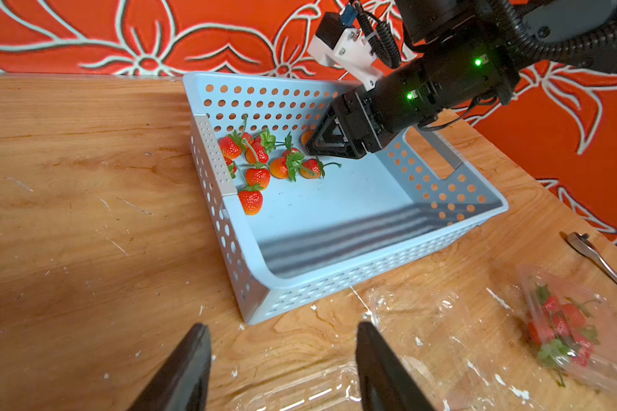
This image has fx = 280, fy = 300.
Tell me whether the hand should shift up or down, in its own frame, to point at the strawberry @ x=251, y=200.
Down
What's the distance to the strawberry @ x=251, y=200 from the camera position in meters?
Roughly 0.279 meters
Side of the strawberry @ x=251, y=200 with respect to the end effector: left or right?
Left
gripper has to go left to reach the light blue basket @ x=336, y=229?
No
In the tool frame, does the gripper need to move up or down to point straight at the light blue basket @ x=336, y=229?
Down
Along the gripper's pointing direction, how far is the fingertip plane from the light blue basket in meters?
Roughly 0.187 meters
